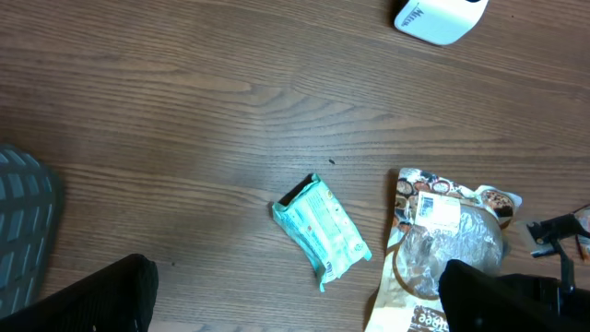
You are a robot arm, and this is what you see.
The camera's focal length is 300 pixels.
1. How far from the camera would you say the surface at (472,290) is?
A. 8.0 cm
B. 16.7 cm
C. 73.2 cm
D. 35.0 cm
A.
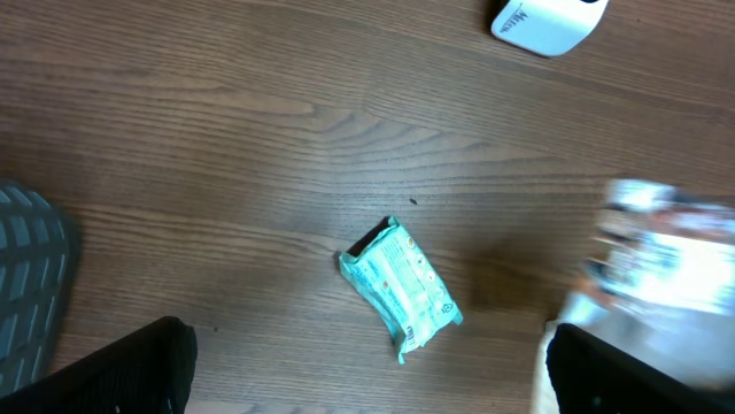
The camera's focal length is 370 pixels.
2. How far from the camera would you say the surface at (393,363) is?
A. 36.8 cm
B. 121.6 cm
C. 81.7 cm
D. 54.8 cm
A.
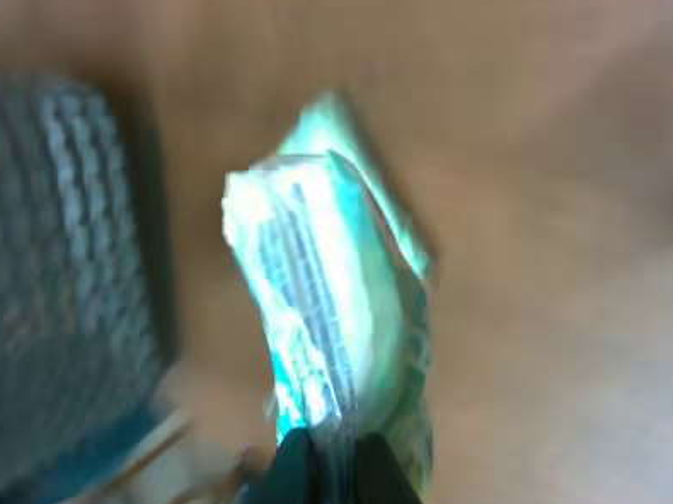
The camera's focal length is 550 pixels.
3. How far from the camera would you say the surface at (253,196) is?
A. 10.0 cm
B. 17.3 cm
A.
